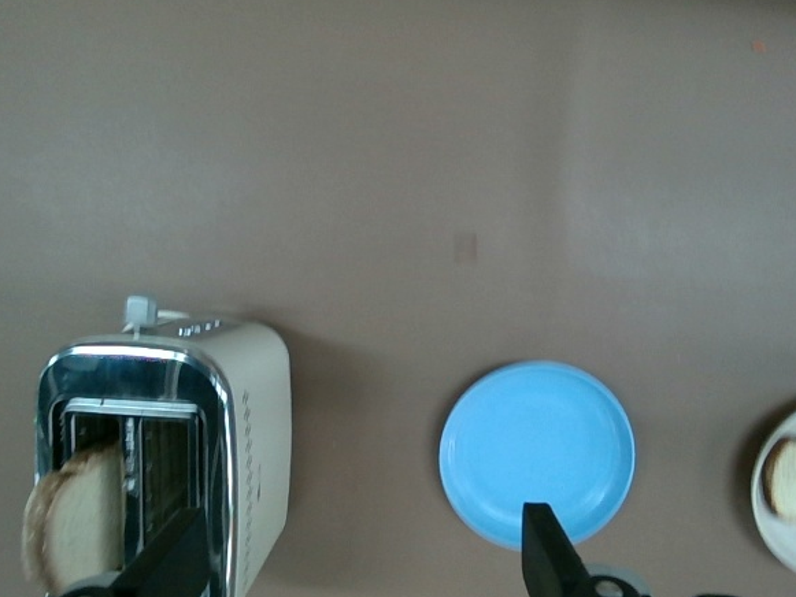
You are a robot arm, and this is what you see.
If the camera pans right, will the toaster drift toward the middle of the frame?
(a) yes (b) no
(b)
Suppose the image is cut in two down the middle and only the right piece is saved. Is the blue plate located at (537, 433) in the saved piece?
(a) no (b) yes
(b)
